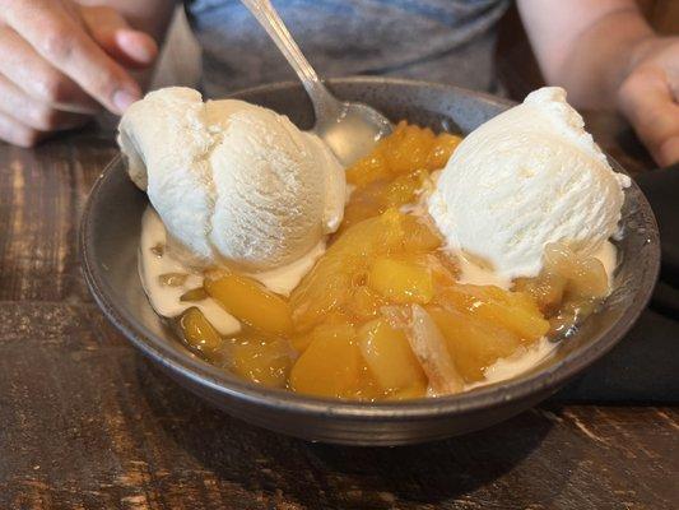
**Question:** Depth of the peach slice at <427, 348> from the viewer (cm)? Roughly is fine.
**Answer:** About 31 centimetres.

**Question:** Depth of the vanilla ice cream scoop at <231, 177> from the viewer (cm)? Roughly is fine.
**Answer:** About 35 centimetres.

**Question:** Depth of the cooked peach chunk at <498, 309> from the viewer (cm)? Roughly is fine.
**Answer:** About 33 centimetres.

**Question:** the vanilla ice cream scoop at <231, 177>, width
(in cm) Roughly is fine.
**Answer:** About 6 centimetres.

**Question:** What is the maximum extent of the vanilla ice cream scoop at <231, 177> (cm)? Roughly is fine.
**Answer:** About 8 centimetres.

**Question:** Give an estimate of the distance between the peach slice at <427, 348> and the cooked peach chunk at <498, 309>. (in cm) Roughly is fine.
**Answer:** About 3 centimetres.

